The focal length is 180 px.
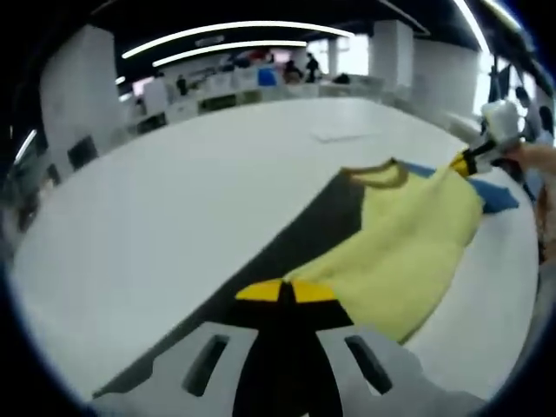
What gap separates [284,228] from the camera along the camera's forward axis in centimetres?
19.7

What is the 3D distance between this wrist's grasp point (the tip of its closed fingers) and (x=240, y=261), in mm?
58

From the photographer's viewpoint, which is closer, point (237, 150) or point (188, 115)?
point (237, 150)

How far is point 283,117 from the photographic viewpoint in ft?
1.829

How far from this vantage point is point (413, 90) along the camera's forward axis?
9.729 feet

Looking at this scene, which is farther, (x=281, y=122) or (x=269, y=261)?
(x=281, y=122)

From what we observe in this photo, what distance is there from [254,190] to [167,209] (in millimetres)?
132

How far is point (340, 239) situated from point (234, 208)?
0.131m

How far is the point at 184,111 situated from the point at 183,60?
188.82 inches

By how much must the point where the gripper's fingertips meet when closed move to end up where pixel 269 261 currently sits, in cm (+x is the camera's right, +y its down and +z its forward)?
(-1.1, 0.2, 3.9)

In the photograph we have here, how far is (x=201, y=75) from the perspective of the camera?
4.568m

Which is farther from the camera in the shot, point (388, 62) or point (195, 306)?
point (388, 62)

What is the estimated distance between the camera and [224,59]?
4.537 meters

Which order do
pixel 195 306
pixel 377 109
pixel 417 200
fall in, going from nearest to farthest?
pixel 195 306
pixel 417 200
pixel 377 109

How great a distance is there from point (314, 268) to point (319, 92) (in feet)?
8.420

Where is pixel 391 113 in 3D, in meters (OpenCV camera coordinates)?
(0.510, -0.433, 0.700)

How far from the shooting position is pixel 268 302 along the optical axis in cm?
8.5

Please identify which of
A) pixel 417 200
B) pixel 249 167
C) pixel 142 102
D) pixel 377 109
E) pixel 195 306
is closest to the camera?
pixel 195 306

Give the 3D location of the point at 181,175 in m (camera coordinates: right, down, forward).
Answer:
(-0.190, -0.051, 0.299)

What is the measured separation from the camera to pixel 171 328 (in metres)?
0.108

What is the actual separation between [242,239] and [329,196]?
0.392 feet

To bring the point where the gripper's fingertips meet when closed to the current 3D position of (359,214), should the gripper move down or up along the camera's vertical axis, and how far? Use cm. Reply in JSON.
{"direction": "up", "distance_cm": 3.9}

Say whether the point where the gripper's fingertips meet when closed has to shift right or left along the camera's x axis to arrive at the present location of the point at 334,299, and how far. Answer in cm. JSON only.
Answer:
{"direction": "right", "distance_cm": 2.9}

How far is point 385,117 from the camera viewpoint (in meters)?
0.611

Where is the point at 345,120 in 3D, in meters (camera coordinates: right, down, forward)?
(0.197, -0.272, 0.536)

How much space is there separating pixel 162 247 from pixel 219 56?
267.91 inches

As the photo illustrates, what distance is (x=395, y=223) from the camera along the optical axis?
0.569 feet
